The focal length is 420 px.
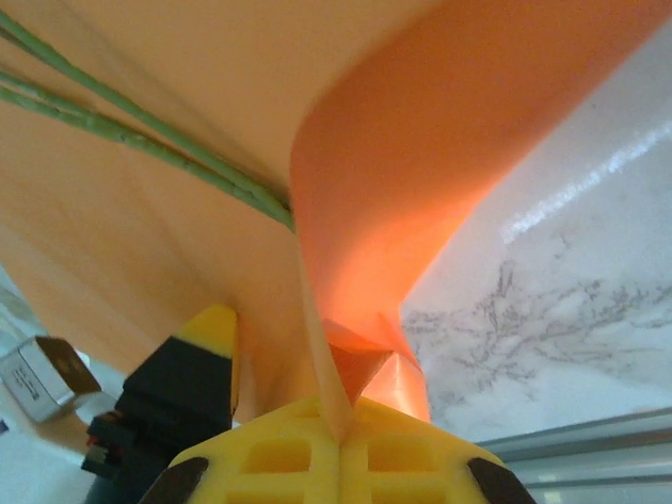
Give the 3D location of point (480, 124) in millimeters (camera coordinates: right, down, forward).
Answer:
(44, -39, 127)

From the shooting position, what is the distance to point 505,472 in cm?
6.0

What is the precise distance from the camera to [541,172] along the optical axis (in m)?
0.13

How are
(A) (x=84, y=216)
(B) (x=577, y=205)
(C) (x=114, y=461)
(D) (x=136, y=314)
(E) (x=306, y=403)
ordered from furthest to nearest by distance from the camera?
(D) (x=136, y=314) > (A) (x=84, y=216) > (C) (x=114, y=461) > (B) (x=577, y=205) > (E) (x=306, y=403)

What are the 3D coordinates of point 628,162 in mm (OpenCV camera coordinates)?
(83, -25, 118)

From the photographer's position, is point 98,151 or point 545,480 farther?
point 545,480

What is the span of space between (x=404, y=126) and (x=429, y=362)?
0.14m

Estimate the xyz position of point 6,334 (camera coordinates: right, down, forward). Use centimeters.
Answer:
(-50.5, 12.6, 63.8)

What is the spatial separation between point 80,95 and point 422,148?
6.46 inches

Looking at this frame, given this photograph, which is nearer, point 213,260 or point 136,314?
point 213,260

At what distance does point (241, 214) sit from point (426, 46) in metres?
0.12

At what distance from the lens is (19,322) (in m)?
0.56

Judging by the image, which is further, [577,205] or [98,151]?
[98,151]

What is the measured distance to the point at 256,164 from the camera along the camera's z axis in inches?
7.01

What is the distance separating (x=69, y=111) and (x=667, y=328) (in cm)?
27.4

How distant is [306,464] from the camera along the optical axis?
7.1 centimetres

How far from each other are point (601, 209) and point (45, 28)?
0.741 ft

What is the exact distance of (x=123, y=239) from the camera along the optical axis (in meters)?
0.27

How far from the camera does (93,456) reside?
201 mm

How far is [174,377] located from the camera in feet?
0.73

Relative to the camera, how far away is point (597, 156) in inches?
4.74

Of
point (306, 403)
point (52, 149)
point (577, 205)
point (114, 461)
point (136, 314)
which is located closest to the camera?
point (306, 403)
